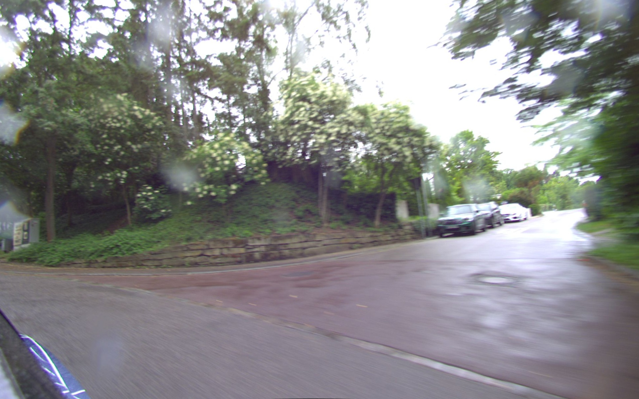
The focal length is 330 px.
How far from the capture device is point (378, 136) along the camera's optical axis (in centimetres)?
1426

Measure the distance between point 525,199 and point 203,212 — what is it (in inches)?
1564

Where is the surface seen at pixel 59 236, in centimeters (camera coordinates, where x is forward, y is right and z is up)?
(1530, -1177, -173)

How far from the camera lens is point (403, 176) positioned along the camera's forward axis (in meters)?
14.8

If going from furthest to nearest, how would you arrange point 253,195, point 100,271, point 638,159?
1. point 253,195
2. point 100,271
3. point 638,159

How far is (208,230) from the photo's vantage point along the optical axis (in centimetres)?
1222

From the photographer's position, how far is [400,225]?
15845mm

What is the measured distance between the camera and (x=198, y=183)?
1392 centimetres

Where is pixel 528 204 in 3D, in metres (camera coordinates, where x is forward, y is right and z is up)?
(40.44, 25.98, -0.79)

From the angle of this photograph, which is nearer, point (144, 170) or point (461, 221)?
point (461, 221)

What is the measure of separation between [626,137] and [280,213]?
10346 millimetres

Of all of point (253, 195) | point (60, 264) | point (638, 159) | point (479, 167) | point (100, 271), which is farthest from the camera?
point (479, 167)

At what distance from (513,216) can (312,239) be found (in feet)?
62.1

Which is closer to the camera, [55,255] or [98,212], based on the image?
[55,255]

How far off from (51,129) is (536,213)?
1716 inches

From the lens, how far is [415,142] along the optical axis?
14441 mm

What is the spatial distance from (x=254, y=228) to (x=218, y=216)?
170 cm

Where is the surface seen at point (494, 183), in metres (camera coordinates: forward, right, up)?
(40.70, 22.08, 1.79)

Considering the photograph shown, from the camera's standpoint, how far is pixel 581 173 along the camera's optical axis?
12300mm

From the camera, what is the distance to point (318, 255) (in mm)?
12142

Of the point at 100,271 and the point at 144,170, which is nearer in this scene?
the point at 100,271

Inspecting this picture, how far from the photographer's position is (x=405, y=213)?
1940 cm

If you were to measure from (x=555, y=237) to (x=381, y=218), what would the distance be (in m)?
6.91
